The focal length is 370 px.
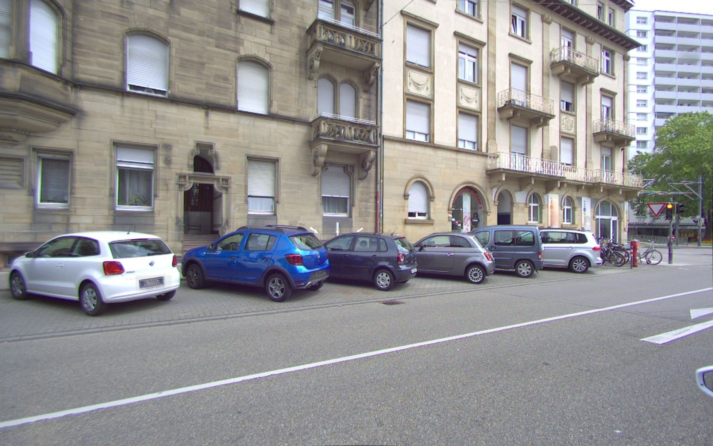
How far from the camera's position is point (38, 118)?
412 inches

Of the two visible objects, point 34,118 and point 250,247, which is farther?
point 34,118

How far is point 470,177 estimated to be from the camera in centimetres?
1993

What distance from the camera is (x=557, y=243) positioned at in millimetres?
14528

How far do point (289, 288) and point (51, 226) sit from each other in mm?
7626

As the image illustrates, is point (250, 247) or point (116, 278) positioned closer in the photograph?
point (116, 278)

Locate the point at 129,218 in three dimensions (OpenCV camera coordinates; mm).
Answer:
(-7483, -225, 11890)

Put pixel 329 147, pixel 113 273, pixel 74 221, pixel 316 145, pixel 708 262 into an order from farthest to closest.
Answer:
pixel 708 262 → pixel 329 147 → pixel 316 145 → pixel 74 221 → pixel 113 273

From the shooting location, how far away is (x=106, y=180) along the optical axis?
11.6 meters

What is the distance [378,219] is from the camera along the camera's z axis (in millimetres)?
16802

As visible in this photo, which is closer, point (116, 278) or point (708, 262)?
point (116, 278)

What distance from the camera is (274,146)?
1431cm

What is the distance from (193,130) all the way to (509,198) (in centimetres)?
1728

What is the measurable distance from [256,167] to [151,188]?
367 cm

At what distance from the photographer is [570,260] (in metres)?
14.4

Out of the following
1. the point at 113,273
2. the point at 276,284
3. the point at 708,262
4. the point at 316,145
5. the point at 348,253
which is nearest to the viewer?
the point at 113,273

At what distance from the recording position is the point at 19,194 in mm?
10545

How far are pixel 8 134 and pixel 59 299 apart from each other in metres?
5.94

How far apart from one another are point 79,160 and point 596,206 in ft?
99.5

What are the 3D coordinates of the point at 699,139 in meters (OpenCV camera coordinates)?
(52.43, -12.78, 56.36)

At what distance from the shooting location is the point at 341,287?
9.71m

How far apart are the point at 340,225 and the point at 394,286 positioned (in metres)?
6.22

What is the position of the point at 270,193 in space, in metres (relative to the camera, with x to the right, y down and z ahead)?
(-3.53, -1.22, 14.49)
